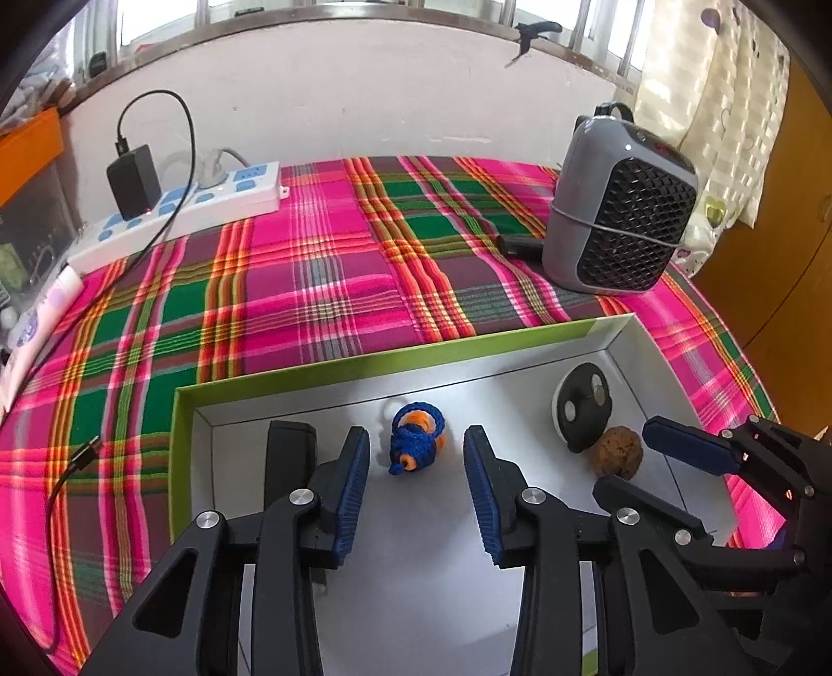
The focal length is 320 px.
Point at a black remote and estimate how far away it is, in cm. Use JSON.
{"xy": [583, 406], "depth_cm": 13.4}
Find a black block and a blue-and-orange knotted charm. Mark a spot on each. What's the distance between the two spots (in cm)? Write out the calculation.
Black block: at (290, 447), depth ≈ 10.5 cm
Blue-and-orange knotted charm: at (416, 438), depth ≈ 12.0 cm
Gap in the image plane ≈ 4.5 cm
Depth gap = 12.0 − 10.5 = 1.5 cm
Straight-line distance = √(gap in the image plane² + depth gap²) = √(4.5² + 1.5²) = 4.7 cm
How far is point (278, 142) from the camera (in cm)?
32.4
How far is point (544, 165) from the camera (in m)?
0.463
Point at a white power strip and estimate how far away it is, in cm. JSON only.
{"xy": [177, 213], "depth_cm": 20.3}
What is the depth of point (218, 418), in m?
0.122
